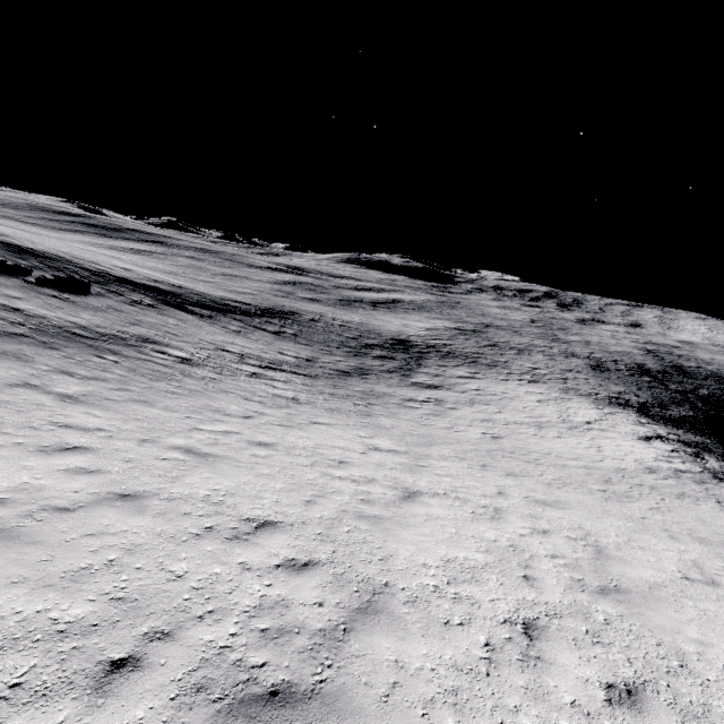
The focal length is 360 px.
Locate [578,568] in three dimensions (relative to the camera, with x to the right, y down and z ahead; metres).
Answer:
(4.12, 3.93, 6.88)

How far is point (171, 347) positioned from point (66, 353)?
6.06 meters

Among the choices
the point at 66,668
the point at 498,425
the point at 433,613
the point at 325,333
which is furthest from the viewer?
the point at 325,333

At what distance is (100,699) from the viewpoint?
9.36 feet

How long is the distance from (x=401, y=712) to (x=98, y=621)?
3.02 metres

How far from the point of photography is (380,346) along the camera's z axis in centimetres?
3538

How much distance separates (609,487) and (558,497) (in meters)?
3.25

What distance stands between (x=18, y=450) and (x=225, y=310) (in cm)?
2790

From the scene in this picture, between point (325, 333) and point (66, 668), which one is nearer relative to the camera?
point (66, 668)

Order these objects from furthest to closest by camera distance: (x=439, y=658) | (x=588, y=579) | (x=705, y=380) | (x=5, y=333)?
(x=705, y=380) → (x=5, y=333) → (x=588, y=579) → (x=439, y=658)

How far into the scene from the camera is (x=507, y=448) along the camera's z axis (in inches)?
615

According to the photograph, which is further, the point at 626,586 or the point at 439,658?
the point at 626,586

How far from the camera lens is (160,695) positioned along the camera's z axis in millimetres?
3002

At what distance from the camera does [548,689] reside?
398 centimetres

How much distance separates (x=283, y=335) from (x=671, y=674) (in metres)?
28.8

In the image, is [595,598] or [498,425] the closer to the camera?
[595,598]

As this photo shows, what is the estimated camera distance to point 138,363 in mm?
14594

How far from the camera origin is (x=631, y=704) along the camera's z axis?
13.2 feet

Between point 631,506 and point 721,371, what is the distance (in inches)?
2294

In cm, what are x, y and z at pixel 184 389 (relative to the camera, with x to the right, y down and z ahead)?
(-655, 102, 1338)

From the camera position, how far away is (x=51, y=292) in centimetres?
1994

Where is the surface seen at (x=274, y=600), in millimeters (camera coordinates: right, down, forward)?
(-1064, 2891, 4395)

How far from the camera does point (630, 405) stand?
3089cm
